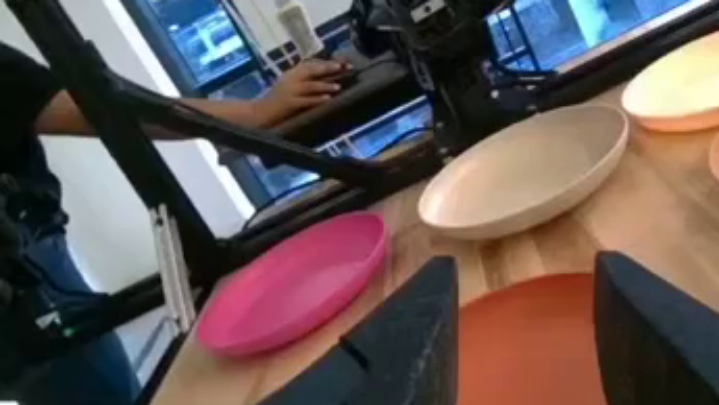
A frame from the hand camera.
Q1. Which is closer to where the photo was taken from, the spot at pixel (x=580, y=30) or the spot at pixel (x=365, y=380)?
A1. The spot at pixel (x=365, y=380).

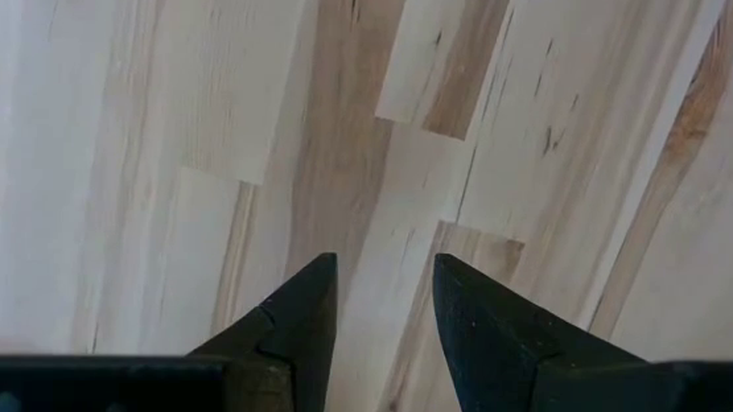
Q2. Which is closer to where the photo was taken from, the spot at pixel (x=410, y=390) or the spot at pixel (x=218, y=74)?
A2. The spot at pixel (x=218, y=74).

